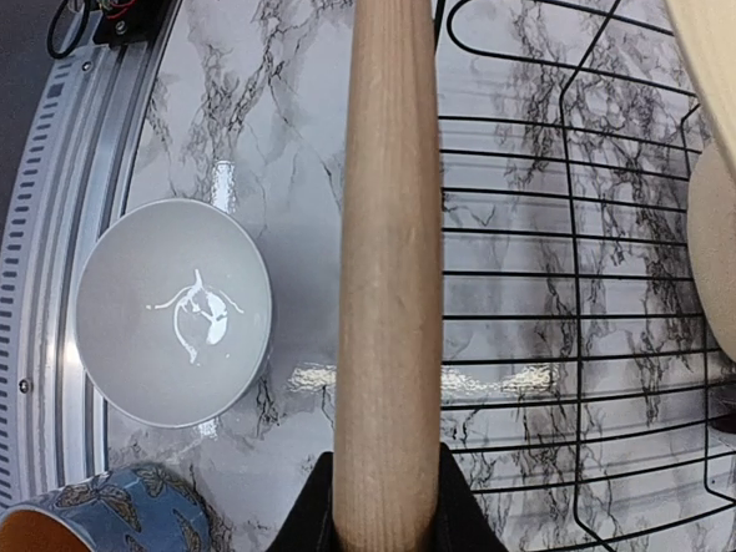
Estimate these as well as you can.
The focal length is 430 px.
Input: Taking x to grow rightward, would the offset dx = x_object - x_centre for the white bowl at x=172, y=327 be negative or positive? Return JSON.
Output: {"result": "negative"}
Input: If the camera image were accidentally flipped horizontally twice, which side of the gripper would the patterned mug at x=139, y=507 be on, left or right? Return JSON.
Output: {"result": "left"}
